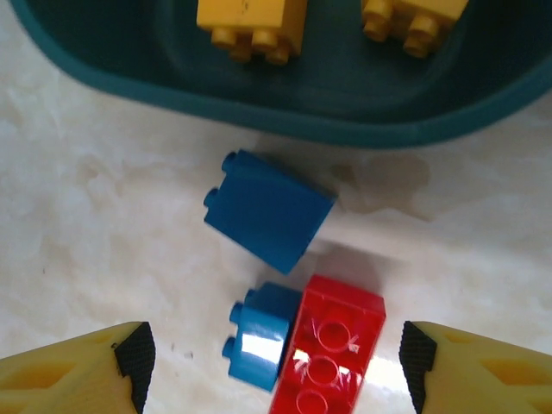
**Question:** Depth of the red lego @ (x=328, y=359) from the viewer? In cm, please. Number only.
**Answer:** 13.2

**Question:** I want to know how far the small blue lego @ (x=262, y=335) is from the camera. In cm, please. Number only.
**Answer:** 12.9

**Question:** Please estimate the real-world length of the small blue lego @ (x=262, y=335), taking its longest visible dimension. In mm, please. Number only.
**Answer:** 41

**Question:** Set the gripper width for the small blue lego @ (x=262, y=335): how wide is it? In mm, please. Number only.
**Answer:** 20

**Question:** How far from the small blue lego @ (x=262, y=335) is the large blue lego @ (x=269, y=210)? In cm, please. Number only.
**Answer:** 4.8

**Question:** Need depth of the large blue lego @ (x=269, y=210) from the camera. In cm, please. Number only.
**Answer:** 12.2

